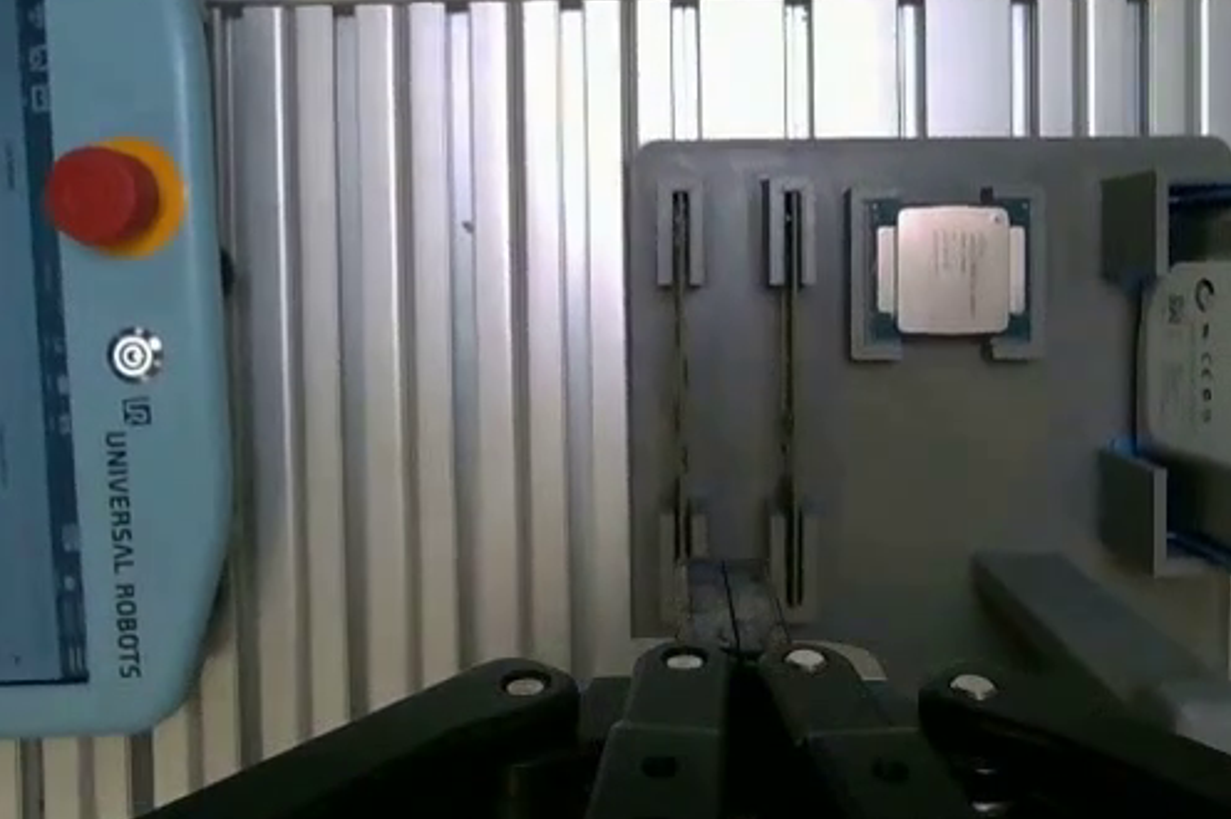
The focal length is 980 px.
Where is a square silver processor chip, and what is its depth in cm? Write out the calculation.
Pixel: (956, 261)
Edges: (956, 207), (956, 333)
Apparent span = 333 − 207 = 126 px
Physical span ≈ 4.2 cm
Distance from the camera = focal length × physical span / apparent span = 980 × 4.2 / 126 = 32.7 cm
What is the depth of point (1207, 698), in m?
0.204
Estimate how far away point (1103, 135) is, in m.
0.342
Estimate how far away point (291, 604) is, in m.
0.349
